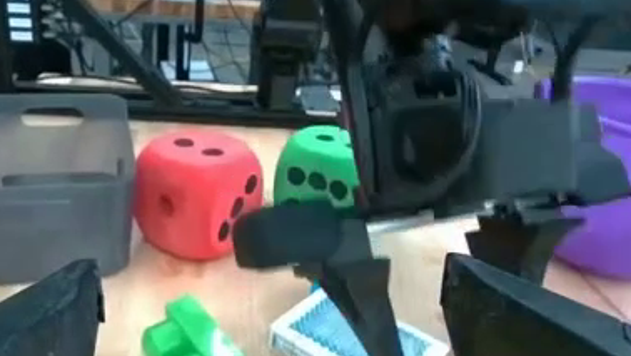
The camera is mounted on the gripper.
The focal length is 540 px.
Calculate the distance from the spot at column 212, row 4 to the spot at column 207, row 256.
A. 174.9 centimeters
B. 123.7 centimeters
B. 123.7 centimeters
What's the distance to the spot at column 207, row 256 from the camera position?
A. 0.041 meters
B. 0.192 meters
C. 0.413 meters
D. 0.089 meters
C. 0.413 meters
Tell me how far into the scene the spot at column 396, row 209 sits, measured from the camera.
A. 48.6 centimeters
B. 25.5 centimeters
B. 25.5 centimeters
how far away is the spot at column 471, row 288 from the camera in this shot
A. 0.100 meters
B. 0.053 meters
A. 0.100 meters
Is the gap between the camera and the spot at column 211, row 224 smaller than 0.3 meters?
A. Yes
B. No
B. No
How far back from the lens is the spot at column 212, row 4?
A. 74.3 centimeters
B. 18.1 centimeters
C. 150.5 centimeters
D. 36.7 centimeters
C. 150.5 centimeters
